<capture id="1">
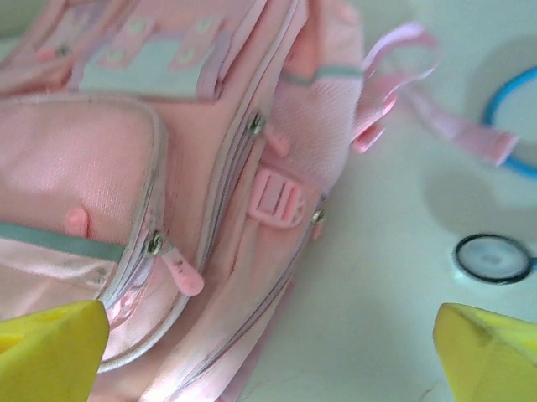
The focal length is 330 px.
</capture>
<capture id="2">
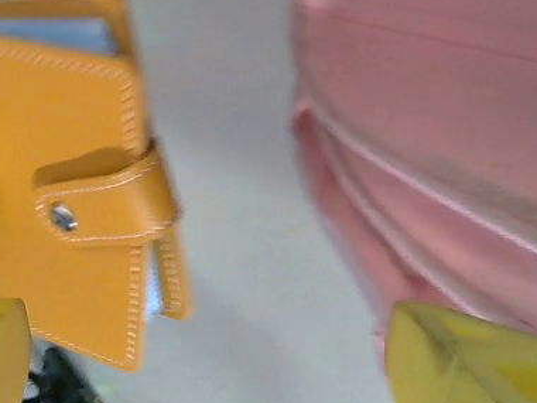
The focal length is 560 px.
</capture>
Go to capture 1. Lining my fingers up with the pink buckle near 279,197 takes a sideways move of 0.5 centimeters to the right.
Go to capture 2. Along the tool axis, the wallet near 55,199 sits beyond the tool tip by 6.8 centimeters.
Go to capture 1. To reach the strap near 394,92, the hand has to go right.
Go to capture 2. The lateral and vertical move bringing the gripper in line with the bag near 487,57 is 6.1 centimeters to the right and 3.1 centimeters up.
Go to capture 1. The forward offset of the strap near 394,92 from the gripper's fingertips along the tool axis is 24.6 centimeters.
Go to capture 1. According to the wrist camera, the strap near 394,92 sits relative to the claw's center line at 2.6 centimeters up.
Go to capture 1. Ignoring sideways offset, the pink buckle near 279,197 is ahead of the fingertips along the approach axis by 12.3 centimeters.
